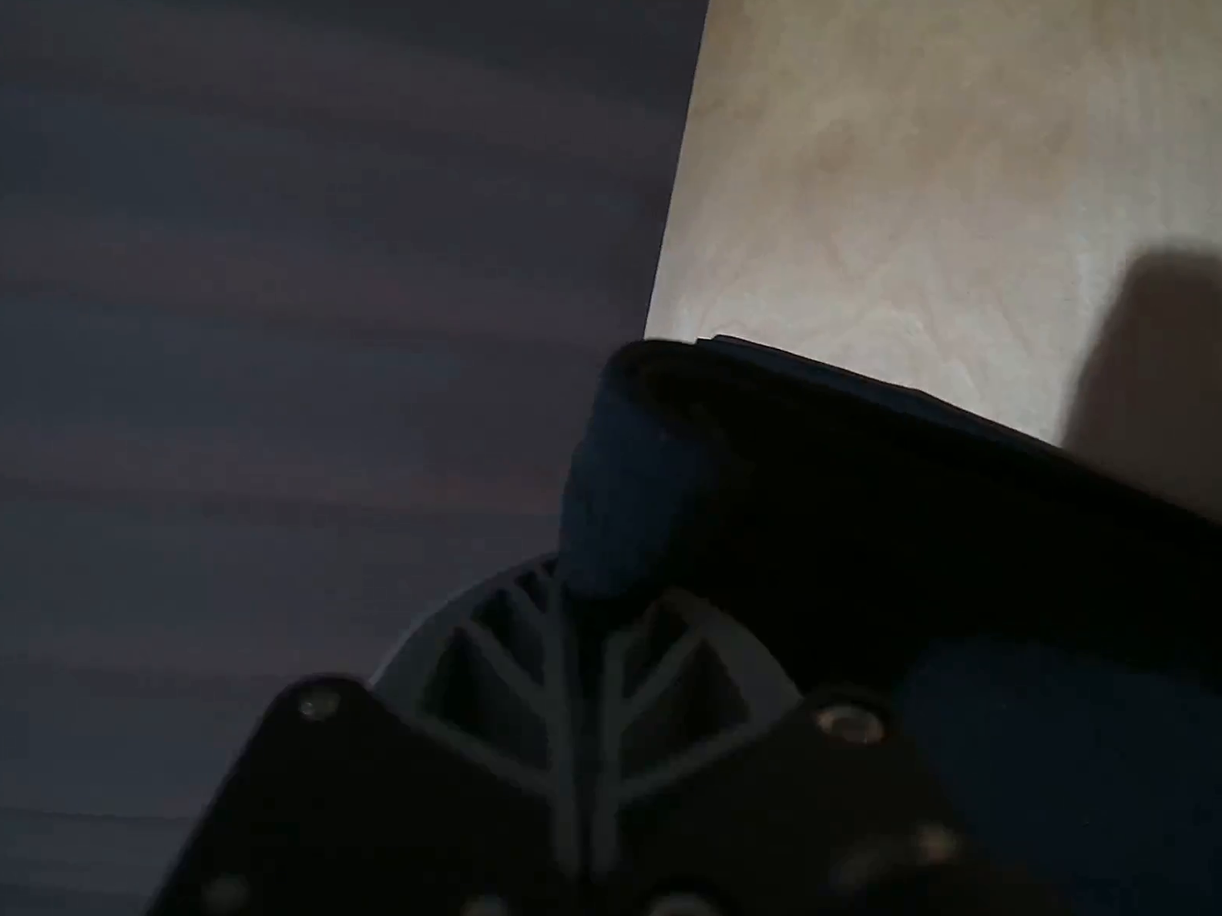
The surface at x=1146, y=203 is 0 mm above the work surface.
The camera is 182 mm above the work surface.
